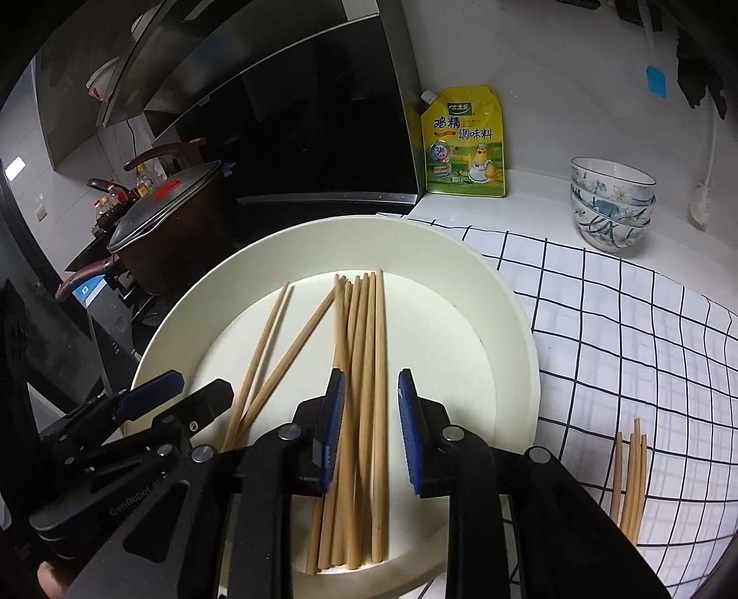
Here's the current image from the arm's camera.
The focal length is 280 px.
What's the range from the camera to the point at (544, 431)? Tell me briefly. 6.4in or so.
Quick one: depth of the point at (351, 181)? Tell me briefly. Roughly 17.5in from the viewpoint.
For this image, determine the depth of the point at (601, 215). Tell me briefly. Estimated at 8.6in.
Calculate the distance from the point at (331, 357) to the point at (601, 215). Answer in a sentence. It's about 12.5in.
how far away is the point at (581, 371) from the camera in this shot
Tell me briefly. 7.1in.
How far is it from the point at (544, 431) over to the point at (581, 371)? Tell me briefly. 2.5in or so.
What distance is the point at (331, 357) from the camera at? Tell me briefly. Looks like 8.6in.
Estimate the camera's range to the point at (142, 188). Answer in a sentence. It's roughly 29.9in from the lens.
